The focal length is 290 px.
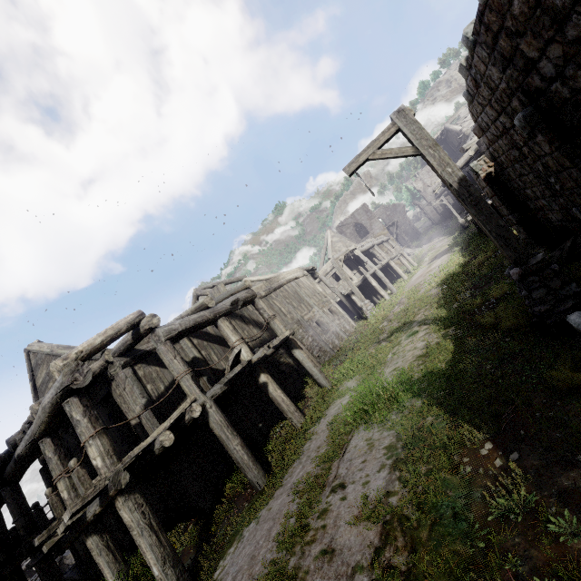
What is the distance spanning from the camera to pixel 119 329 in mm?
7582

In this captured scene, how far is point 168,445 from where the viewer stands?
19.8ft

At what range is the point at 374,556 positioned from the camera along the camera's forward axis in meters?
3.08

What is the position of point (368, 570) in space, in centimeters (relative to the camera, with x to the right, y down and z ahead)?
(83, 301, 312)

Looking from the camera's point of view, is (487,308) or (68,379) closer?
(68,379)

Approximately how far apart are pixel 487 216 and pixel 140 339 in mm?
8896

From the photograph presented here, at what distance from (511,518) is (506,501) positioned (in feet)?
0.52

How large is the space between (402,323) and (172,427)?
9049 mm

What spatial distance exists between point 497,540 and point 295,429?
672 cm

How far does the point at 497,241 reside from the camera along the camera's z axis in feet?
16.8

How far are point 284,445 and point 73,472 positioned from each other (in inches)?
197

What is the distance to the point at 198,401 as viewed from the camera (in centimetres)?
734

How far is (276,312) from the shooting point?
52.2 feet

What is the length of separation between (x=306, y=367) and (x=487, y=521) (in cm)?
838

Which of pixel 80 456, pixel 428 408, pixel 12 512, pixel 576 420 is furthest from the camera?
pixel 80 456

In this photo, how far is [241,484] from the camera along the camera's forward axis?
26.1 feet

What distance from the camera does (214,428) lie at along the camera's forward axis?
726 cm

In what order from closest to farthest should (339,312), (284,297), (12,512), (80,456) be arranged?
(12,512), (80,456), (284,297), (339,312)

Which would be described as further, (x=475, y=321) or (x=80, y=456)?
(x=80, y=456)

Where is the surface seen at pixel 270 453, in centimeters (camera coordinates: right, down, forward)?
(-58, 483, 862)

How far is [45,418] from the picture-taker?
6.48 meters

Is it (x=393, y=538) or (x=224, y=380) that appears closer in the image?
(x=393, y=538)

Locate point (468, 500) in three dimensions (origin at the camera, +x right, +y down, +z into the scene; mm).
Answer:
(1986, 2340, 3234)
